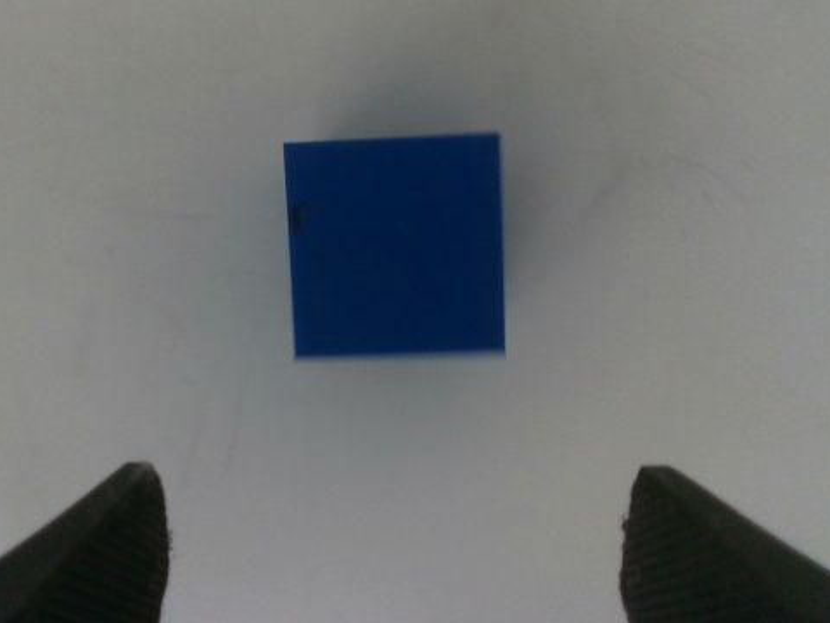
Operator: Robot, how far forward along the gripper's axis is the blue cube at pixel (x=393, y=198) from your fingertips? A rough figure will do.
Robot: approx. 75 millimeters
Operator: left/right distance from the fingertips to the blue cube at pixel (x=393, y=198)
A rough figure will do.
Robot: right: 3 millimeters
